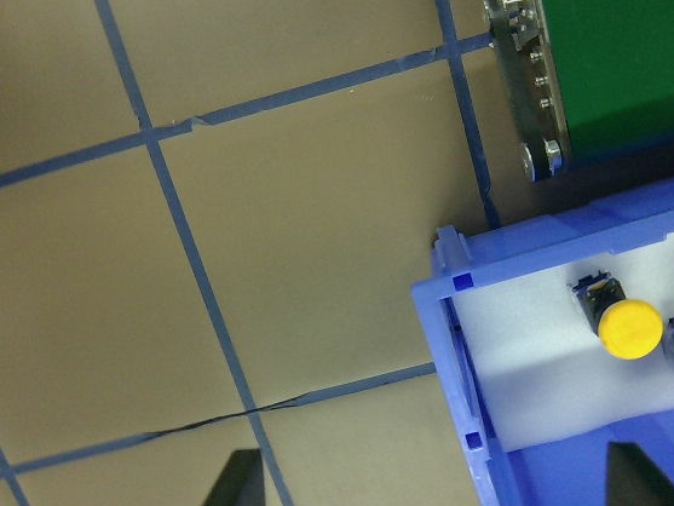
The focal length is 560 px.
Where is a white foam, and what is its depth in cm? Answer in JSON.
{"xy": [552, 385], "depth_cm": 43.9}
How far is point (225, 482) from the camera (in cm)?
12.7
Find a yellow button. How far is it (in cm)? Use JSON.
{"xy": [631, 328], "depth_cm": 34.0}
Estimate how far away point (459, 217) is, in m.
0.436
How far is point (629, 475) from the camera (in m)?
0.130
